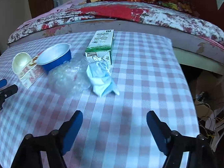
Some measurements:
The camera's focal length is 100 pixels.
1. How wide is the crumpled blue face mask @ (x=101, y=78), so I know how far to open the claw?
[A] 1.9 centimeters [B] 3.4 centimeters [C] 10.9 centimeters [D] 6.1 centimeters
B
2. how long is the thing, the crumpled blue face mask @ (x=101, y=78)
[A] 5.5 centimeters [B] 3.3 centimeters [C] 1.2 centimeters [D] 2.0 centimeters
A
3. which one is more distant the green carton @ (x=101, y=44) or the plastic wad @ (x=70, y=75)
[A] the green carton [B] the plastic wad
A
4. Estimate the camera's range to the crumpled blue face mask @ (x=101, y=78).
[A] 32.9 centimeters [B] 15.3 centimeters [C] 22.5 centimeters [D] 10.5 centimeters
B
